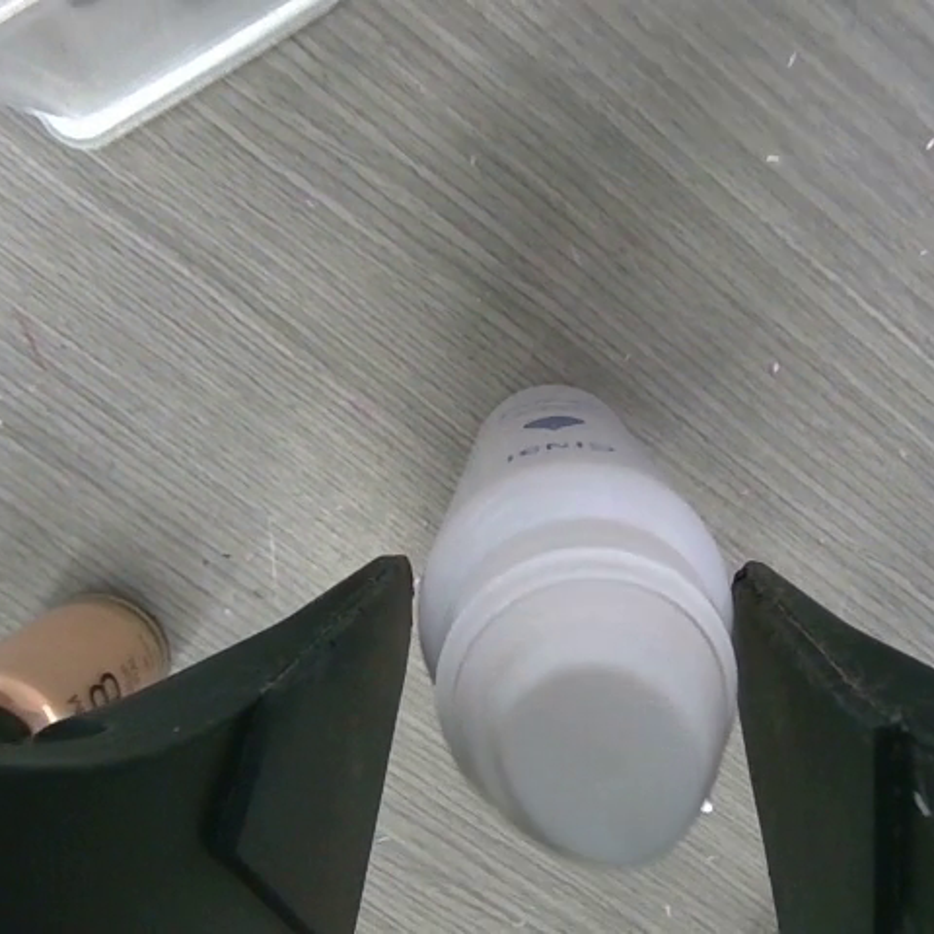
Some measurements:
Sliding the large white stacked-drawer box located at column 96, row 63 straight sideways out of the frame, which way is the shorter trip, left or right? left
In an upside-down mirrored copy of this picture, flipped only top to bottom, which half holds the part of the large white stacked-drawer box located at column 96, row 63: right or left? left
